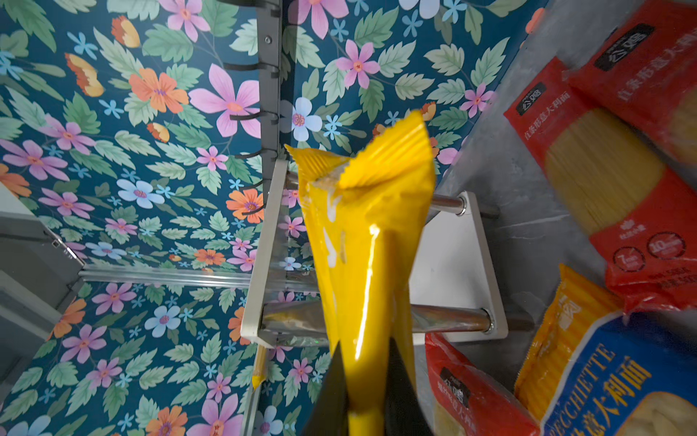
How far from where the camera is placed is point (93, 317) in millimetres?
707

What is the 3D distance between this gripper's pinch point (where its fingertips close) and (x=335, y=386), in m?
0.025

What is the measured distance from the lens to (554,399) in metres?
0.241

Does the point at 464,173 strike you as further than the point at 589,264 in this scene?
Yes

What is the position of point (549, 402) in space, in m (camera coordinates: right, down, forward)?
(0.185, 0.181, 0.246)

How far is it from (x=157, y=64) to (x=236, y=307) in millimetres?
685

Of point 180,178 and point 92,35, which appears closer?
point 92,35

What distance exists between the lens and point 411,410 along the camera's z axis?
0.215 feet

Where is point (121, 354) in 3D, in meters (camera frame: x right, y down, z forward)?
(-0.673, 0.370, 0.672)

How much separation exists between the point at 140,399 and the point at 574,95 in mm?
1063

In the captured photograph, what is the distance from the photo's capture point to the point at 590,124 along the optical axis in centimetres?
25.7

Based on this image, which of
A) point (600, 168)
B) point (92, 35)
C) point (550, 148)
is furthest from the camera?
point (92, 35)

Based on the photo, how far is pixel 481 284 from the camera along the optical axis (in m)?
0.327

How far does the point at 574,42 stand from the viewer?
1.023 feet

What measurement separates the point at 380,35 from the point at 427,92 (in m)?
0.128

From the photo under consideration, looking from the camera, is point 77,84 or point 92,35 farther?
point 77,84

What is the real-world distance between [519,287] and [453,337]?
0.383 ft

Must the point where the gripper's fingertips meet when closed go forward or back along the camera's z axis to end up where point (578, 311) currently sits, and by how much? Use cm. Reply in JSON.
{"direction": "forward", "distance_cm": 13.9}

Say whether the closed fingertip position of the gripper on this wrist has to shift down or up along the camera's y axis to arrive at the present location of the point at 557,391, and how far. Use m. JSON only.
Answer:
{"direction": "down", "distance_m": 0.115}

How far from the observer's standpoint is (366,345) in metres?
0.076

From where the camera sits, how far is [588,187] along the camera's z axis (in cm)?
25.0

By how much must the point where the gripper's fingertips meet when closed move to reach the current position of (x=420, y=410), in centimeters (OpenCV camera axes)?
(1.6, 0.0, -2.8)

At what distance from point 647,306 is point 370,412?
266 millimetres

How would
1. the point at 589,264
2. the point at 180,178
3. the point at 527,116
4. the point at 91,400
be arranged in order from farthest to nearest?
the point at 91,400, the point at 180,178, the point at 527,116, the point at 589,264

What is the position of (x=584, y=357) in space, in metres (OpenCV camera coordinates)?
(0.196, 0.123, 0.218)

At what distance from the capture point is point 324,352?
31.84 inches

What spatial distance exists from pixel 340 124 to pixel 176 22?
0.939 ft
